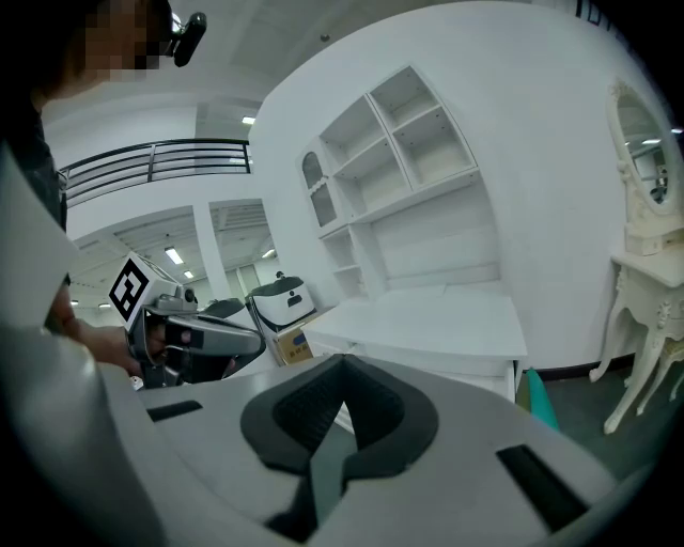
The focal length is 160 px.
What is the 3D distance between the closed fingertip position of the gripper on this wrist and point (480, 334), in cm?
50.5

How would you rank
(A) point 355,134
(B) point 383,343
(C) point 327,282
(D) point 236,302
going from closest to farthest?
(B) point 383,343 → (A) point 355,134 → (D) point 236,302 → (C) point 327,282

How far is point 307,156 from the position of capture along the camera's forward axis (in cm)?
97.2

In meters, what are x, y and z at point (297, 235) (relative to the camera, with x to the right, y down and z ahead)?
(-0.524, -0.444, 1.763)

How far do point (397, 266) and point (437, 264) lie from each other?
0.888 ft

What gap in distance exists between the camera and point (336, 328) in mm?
773

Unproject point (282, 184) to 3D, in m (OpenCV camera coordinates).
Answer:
(-0.731, -1.081, 1.712)

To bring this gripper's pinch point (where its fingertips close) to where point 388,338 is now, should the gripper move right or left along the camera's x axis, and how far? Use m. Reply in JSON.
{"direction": "right", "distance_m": 0.168}

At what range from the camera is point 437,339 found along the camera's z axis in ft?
1.454

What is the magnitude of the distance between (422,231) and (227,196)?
8.004ft

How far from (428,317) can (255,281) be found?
18.022 feet

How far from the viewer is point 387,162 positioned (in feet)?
2.852

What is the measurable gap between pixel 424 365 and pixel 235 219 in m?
3.499

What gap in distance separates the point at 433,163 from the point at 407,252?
1.780 feet

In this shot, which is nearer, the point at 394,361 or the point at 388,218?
the point at 394,361

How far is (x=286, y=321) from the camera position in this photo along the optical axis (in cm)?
141.2

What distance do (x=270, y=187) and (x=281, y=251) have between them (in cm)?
89.8

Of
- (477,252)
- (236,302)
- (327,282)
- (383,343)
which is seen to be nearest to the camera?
(383,343)

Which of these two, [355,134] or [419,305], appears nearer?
[419,305]

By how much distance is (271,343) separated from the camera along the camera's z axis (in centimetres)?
120.4

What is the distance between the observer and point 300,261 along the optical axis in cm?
187.0

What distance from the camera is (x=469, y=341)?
0.373 m

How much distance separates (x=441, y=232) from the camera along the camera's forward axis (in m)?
0.803

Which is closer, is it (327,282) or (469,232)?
(469,232)

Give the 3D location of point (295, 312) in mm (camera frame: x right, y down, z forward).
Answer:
(-465, 365, 1494)

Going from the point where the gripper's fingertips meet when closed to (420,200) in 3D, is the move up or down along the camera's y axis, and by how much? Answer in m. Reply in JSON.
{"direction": "up", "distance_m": 0.455}

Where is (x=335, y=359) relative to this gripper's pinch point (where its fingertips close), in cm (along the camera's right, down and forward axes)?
(0.1, 0.5, -0.4)
